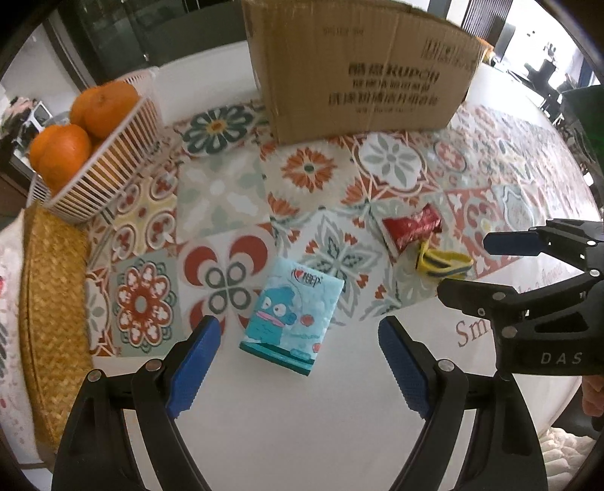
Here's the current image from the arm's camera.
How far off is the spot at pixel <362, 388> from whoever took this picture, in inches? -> 6.2 in.
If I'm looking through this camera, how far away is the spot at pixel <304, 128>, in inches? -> 8.0 in.
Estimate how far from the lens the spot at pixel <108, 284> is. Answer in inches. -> 7.3 in.
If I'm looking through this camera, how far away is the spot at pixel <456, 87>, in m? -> 0.158 m.
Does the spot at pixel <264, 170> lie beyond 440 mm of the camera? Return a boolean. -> False
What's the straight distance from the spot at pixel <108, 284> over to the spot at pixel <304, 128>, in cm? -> 26.1 cm.
